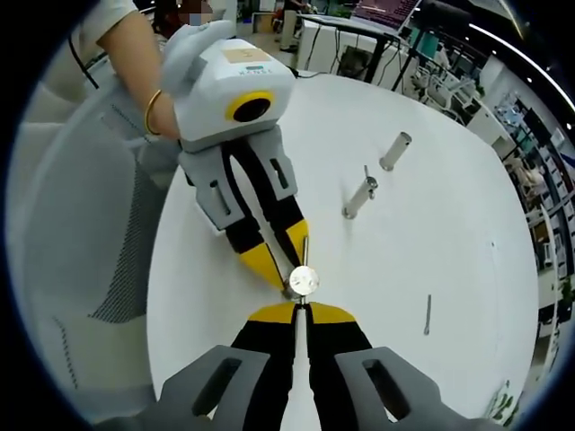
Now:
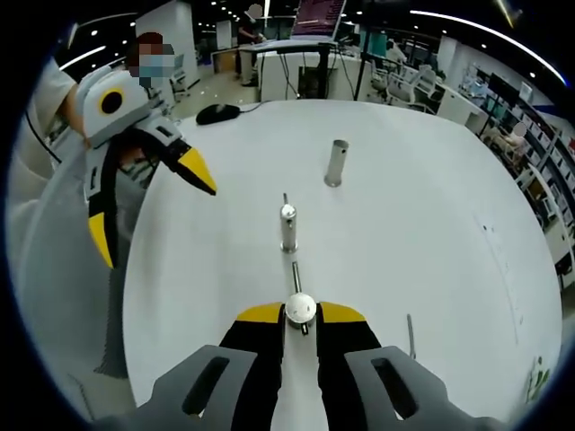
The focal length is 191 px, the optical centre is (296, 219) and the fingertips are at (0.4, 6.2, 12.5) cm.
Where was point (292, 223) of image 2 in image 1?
[371, 193]
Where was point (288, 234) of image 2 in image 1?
[359, 202]
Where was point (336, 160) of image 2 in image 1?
[397, 149]
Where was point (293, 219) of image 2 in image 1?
[373, 190]
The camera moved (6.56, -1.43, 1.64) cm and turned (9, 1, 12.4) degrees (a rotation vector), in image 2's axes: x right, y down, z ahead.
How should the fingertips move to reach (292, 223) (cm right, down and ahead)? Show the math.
In image 1: (371, 193)
Lens distortion: small
Corrected for the turn = (371, 193) rotated by (-9, -1, -12.4) degrees = (362, 208)
Disparity in x = 362 - 292 = 70 px
Pixels from centre = 362 - 296 = 66 px
Depth = (focal length * move right - pixels from centre * move ahead) / disparity = (191 * 6.56 - 66 * 1.64) / 70 = (1252.96 - 108.24) / 70 = 1144.72 / 70 = 16.4 cm
Right of the camera = (x - centre x) * depth / focal length = (292 - 296) * 16.4 / 191 = -0.3 cm
Down from the camera = (y - centre y) * depth / focal length = (223 - 219) * 16.4 / 191 = 0.3 cm
Offset = (right, down, depth) - fingertips = (-0.3, 0.3, 16.4) - (0.4, 6.2, 12.5) = (-0.7, -5.9, 3.9) cm
Between the fingers? no
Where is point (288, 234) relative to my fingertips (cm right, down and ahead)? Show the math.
In image 1: (359, 202)
Lens distortion: small
Corrected for the turn = (359, 202) rotated by (-9, -1, -12.4) degrees = (353, 219)
Disparity in x = 353 - 288 = 65 px
Pixels from centre = 353 - 296 = 57 px
Depth = (focal length * move right - pixels from centre * move ahead) / disparity = (191 * 6.56 - 57 * 1.64) / 65 = (1252.96 - 93.48) / 65 = 1159.48 / 65 = 17.8 cm
Right of the camera = (x - centre x) * depth / focal length = (288 - 296) * 17.8 / 191 = -0.7 cm
Down from the camera = (y - centre y) * depth / focal length = (234 - 219) * 17.8 / 191 = 1.4 cm
Offset = (right, down, depth) - fingertips = (-0.7, 1.4, 17.8) - (0.4, 6.2, 12.5) = (-1.1, -4.8, 5.3) cm
Between the fingers? no
